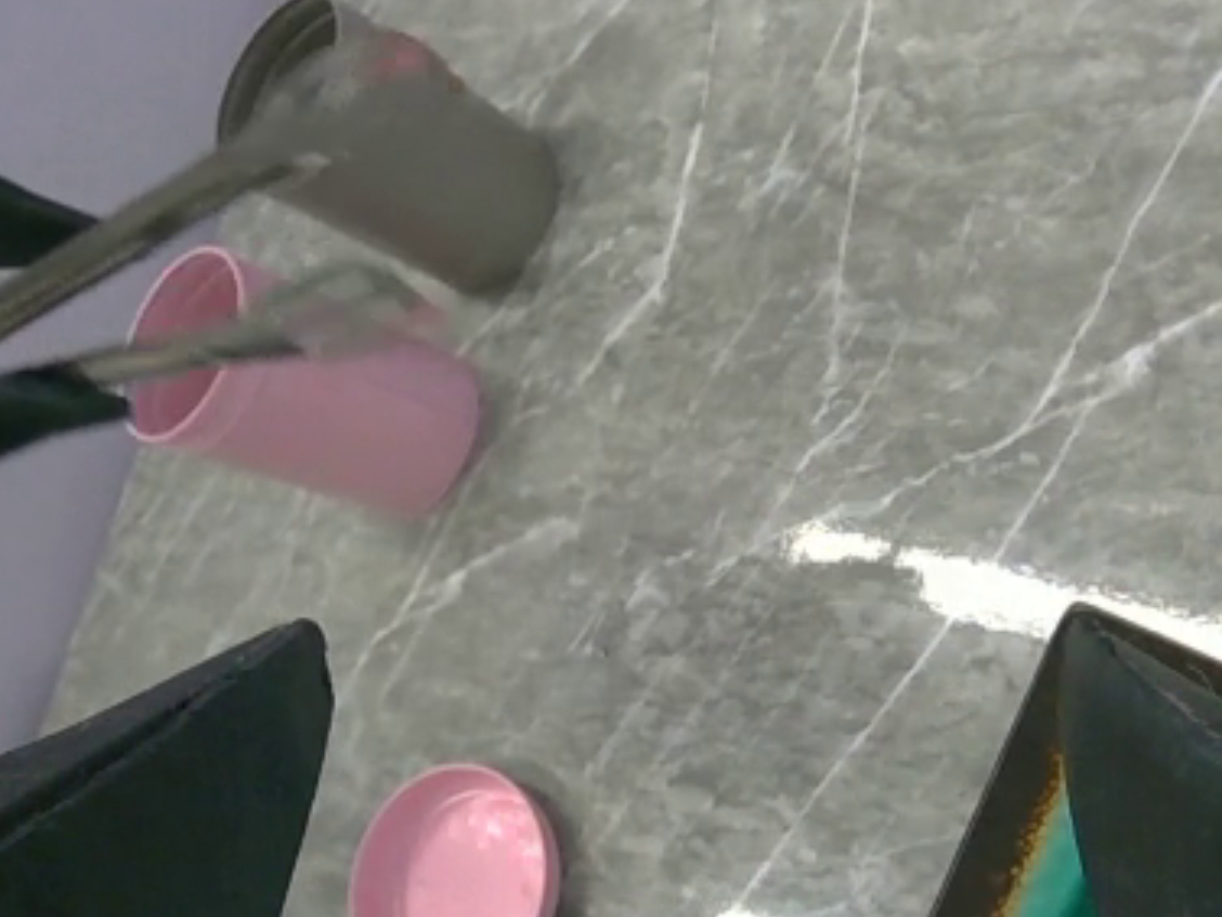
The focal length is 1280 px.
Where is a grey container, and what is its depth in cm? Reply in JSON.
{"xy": [443, 183], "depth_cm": 68.3}
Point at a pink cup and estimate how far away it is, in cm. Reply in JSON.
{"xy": [372, 427], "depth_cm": 67.3}
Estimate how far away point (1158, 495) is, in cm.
48.3
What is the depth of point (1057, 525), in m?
0.503
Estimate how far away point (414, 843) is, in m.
0.641
